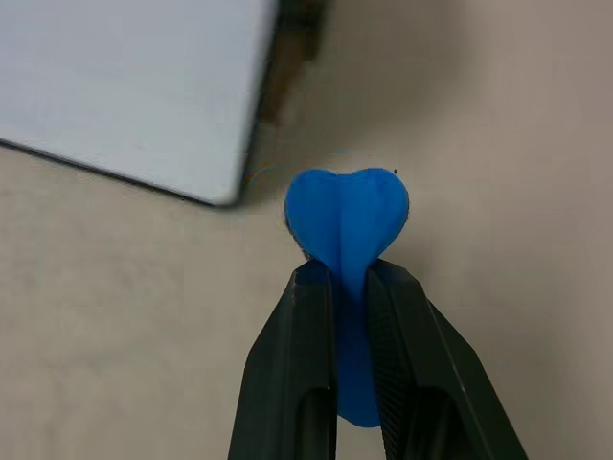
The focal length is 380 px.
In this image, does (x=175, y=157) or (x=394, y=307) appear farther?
(x=175, y=157)

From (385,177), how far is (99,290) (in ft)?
0.390

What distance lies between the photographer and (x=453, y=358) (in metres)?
0.064

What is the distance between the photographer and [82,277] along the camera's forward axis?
0.148m

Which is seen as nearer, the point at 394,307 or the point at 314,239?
the point at 394,307

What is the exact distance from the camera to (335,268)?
92 millimetres

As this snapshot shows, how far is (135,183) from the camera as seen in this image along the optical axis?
165 millimetres

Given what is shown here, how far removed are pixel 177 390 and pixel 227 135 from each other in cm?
9.7

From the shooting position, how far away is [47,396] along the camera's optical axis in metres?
0.132

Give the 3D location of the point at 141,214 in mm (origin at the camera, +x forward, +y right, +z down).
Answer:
(161, -68, -7)

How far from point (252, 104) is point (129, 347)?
101 millimetres

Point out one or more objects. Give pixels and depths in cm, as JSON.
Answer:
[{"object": "eraser", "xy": [347, 216], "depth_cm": 9.7}]

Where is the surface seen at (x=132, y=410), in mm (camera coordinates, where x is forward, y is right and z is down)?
(135, -61, 65)

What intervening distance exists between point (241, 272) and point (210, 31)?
3.59 inches

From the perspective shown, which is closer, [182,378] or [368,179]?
[368,179]

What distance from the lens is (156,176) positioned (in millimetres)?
162

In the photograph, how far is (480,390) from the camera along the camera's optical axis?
0.198 feet

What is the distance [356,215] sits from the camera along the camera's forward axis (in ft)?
0.315
